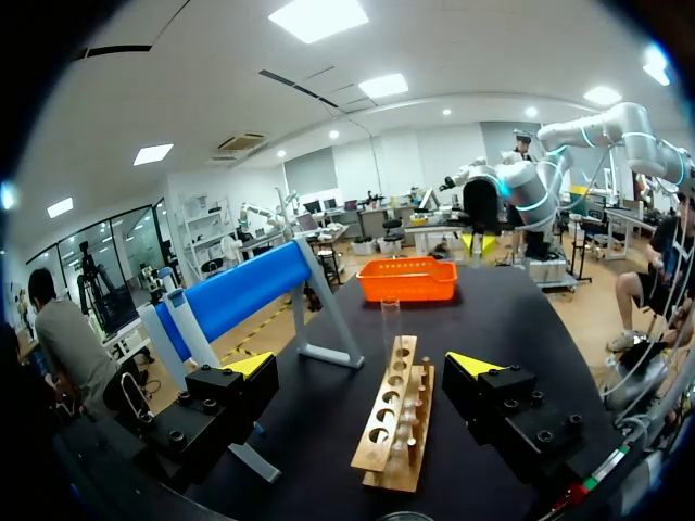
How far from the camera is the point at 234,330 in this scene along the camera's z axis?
2239 mm

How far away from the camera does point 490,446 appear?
0.211 metres

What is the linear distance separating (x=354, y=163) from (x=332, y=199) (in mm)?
1084

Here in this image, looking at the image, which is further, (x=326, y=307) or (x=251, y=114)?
(x=251, y=114)

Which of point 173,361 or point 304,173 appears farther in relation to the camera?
point 304,173

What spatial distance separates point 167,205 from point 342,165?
420.2cm

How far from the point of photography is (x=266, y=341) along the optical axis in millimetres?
1954

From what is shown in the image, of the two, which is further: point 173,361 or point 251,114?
point 251,114

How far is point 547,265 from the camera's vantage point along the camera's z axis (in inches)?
64.66

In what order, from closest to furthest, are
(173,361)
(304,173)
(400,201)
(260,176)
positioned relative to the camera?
(173,361) → (400,201) → (260,176) → (304,173)

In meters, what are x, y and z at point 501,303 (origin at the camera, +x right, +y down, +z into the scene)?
(0.392, 0.088, 0.545)

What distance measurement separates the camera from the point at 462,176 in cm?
165.0

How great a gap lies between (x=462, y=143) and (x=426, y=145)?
2.774ft

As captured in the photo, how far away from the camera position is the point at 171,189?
3.155 m

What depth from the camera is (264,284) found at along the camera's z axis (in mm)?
325

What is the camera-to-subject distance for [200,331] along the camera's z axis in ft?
0.645

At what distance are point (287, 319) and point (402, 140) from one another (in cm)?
451.8

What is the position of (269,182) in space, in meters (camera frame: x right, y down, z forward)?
(-2.397, -2.393, 5.571)

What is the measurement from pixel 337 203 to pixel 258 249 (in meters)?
2.350

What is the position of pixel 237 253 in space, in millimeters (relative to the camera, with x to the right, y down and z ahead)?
(-1597, -238, 2733)

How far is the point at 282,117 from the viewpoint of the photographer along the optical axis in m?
2.890

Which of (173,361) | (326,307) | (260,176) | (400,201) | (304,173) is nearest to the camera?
(173,361)

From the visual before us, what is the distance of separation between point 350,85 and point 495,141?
12.007 feet
